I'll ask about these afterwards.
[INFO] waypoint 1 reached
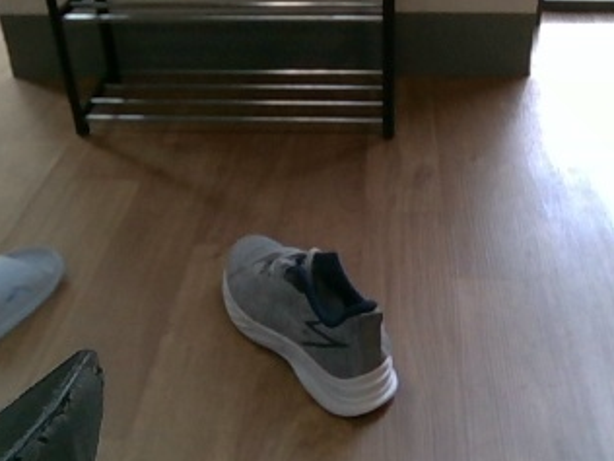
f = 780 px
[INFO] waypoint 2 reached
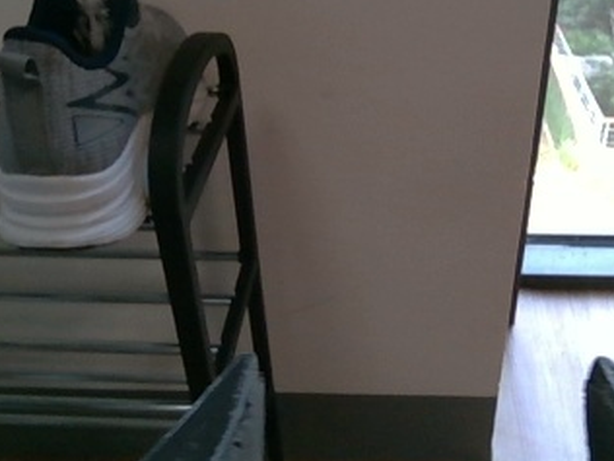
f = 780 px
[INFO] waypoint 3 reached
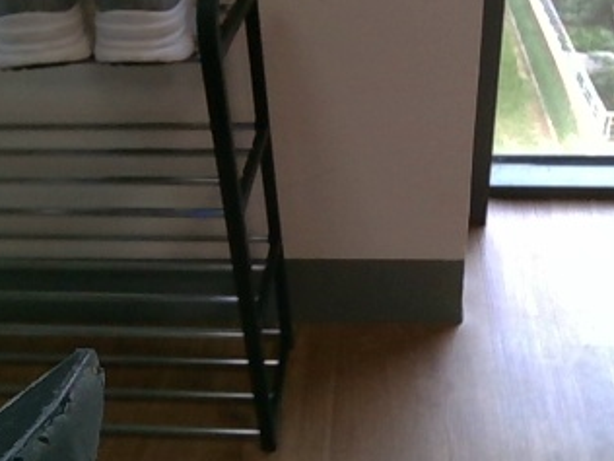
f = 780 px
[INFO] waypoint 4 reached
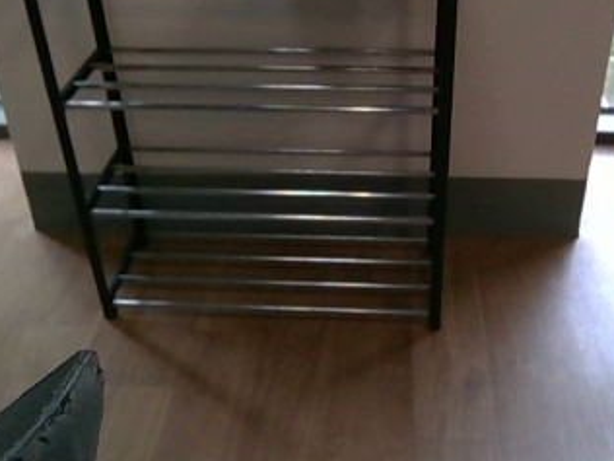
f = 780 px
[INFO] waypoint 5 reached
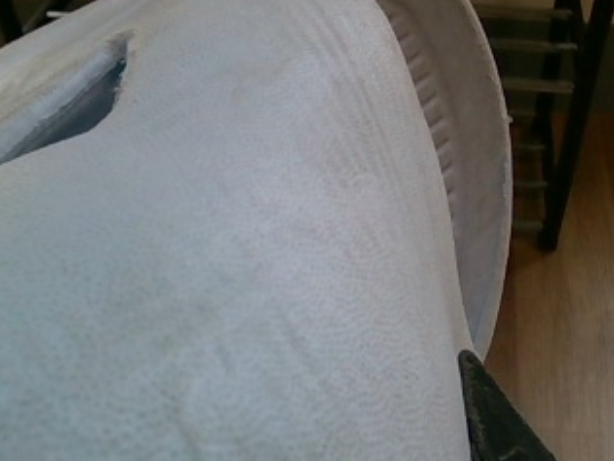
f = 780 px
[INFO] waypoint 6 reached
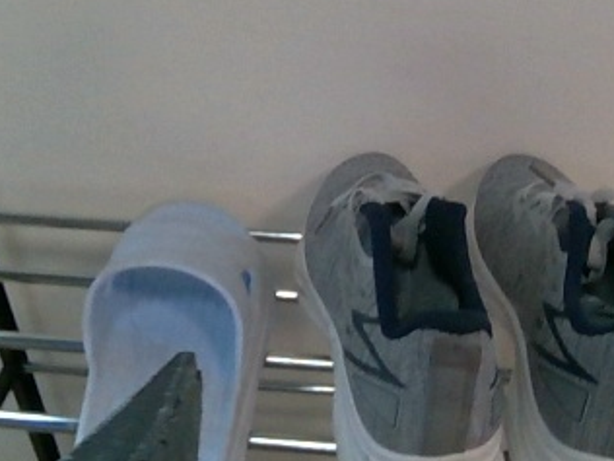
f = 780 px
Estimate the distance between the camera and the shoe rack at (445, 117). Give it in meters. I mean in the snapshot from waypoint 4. About 0.918 meters
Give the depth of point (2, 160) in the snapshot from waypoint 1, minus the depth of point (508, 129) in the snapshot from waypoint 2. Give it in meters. 0.548 meters
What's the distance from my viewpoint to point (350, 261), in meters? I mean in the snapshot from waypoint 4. About 1.201 meters
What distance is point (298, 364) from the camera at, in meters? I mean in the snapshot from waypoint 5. About 0.063 meters
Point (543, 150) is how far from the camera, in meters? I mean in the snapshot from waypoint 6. About 0.521 meters
